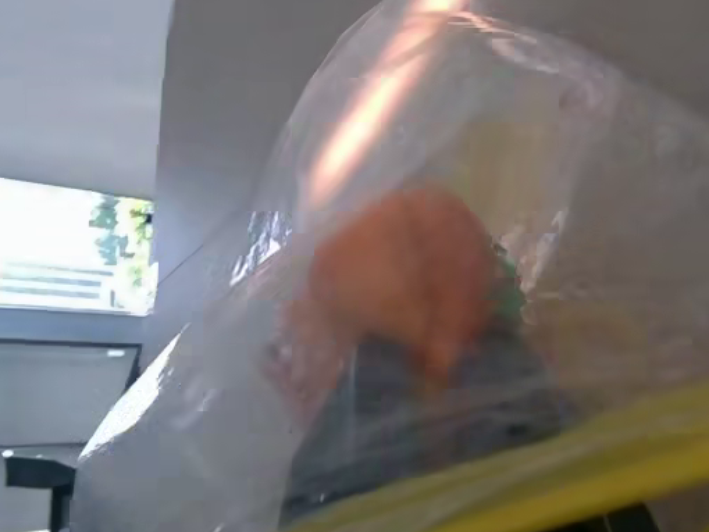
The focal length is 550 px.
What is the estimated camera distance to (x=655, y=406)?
0.225ft

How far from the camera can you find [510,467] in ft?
0.229

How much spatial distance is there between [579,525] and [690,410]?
2.0 centimetres

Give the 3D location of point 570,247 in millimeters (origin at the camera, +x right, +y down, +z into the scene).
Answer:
(49, -4, 124)

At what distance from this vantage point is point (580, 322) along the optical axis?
4.71 inches

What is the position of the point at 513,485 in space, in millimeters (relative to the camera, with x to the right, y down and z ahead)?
(20, 27, 67)

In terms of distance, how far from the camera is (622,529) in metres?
0.063

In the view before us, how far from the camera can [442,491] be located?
7.2cm

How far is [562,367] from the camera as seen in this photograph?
0.119 metres

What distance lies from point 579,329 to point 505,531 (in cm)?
6.7

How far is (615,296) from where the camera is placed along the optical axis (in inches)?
4.56

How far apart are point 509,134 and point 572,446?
99 mm

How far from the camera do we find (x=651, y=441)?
0.065m

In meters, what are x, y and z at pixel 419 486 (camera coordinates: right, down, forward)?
(0.009, 0.030, 0.075)

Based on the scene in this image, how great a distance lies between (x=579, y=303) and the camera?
0.395ft
